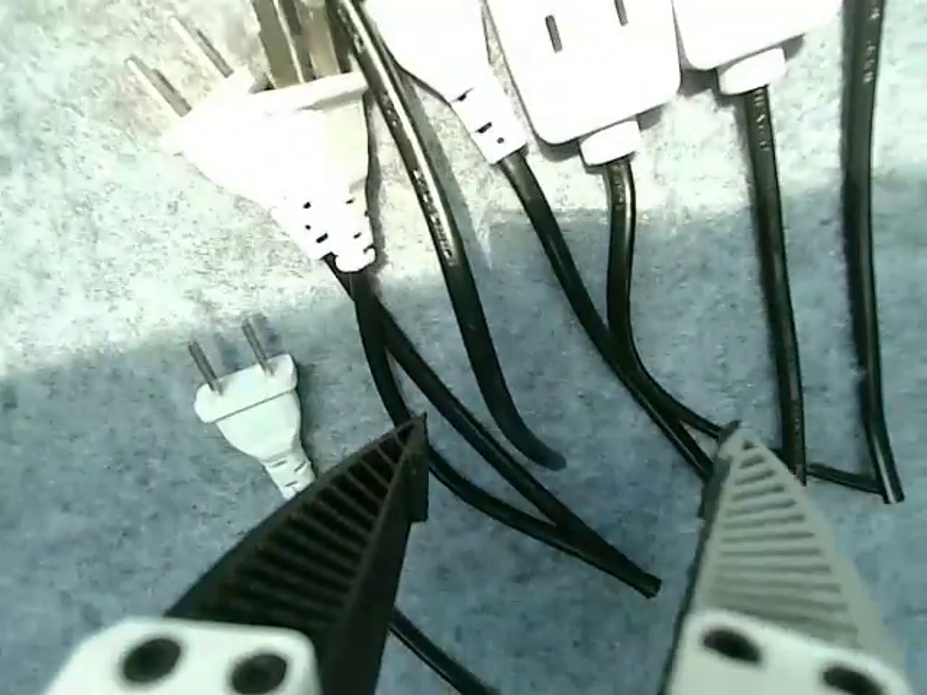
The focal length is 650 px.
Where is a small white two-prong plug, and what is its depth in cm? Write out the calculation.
Location: (252, 404)
Endpoints: (202, 421), (299, 404)
Size in pixels = √((299 - 202)² + (421 - 404)²) = 98 px
Real size ≈ 2.2 cm
Distance from the camera = focal length × real size / size in pixels = 650 × 2.2 / 98 = 14.6 cm
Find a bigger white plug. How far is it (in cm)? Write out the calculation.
Location: (594, 64)
Endpoints: (514, 82), (678, 82)
Size in pixels = 678 - 514 = 164 px
Real size ≈ 3.0 cm
Distance from the camera = focal length × real size / size in pixels = 650 × 3.0 / 164 = 11.9 cm
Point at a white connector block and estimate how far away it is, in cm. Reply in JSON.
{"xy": [735, 36], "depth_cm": 11.6}
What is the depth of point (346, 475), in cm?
11.1
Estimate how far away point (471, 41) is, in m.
0.12
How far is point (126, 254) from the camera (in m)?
0.15
